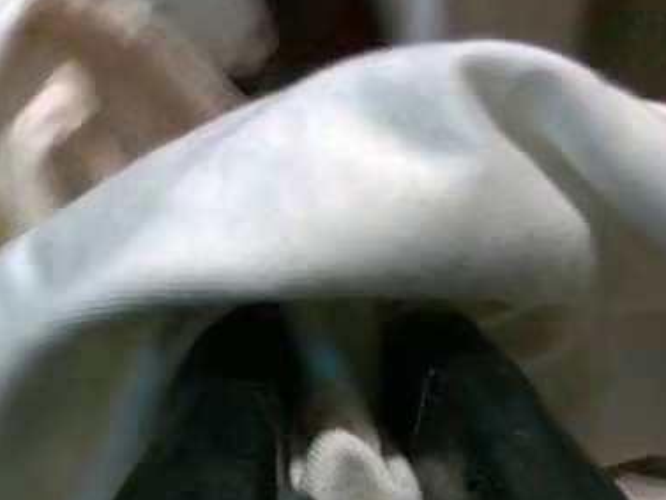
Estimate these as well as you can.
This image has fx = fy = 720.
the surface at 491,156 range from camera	75 millimeters.
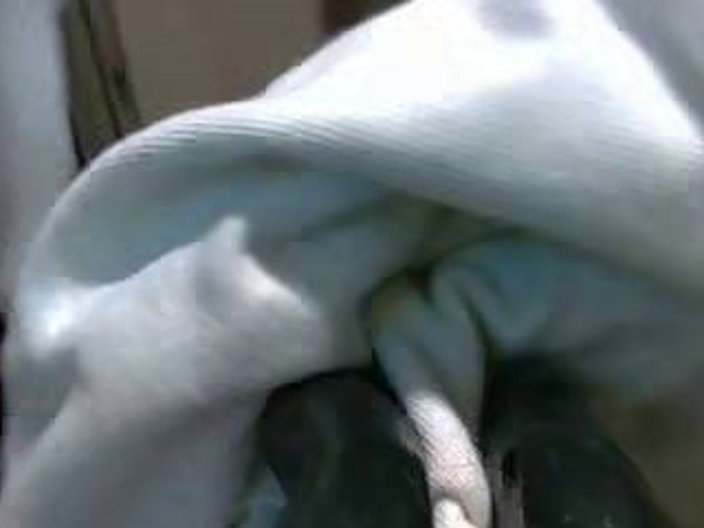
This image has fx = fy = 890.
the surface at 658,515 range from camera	66 millimeters.
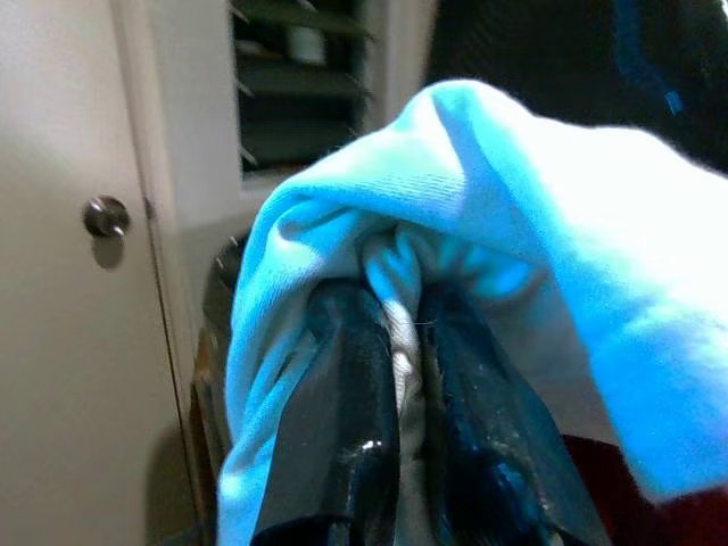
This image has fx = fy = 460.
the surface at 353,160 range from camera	92 millimeters.
